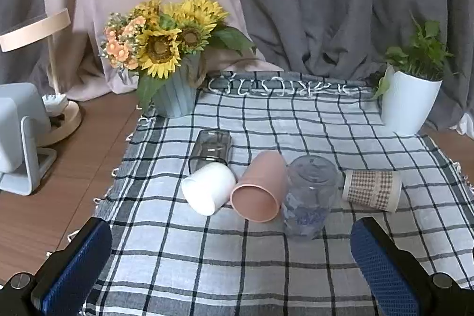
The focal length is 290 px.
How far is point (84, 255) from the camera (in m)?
0.083
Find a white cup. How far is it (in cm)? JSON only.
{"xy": [209, 186], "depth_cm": 40.8}
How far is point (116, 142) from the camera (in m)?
0.596
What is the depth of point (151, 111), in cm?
69.4
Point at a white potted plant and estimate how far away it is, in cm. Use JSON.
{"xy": [409, 85], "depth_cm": 52.2}
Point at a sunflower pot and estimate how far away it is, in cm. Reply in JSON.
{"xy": [175, 98], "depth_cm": 63.1}
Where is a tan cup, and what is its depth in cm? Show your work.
Location: (264, 203)
Opposite edges: (245, 218), (283, 159)
Apparent size = sqrt((283 - 245)^2 + (218 - 159)^2) = 70 px
True size ≈ 11.0 cm
Distance from the camera = focal length * true size / apparent size = 290 * 11.0 / 70 = 45.6 cm
